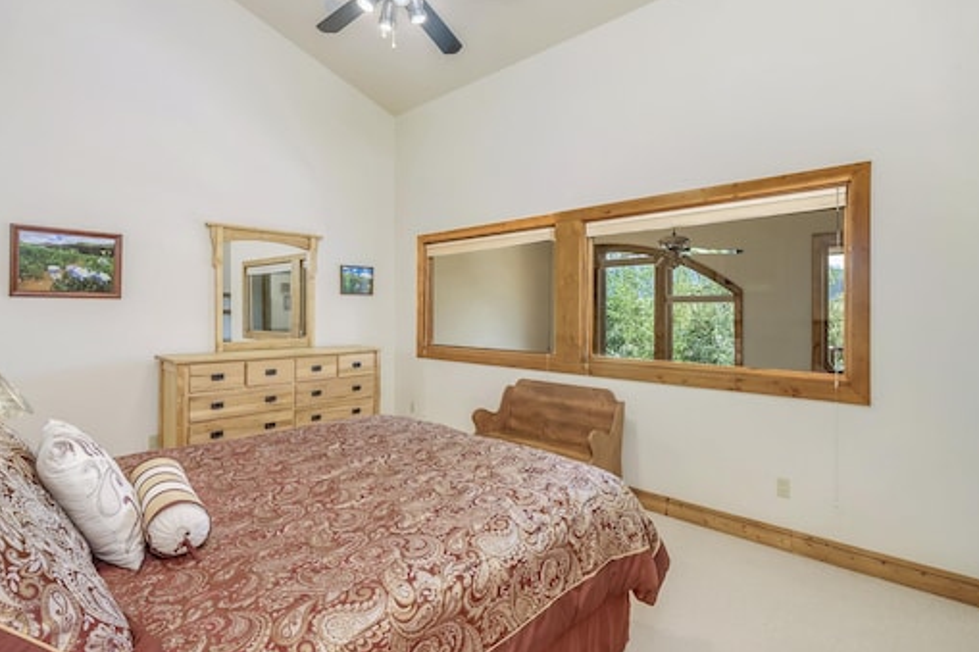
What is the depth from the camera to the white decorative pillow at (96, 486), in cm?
125.0
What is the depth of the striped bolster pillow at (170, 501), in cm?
133.4
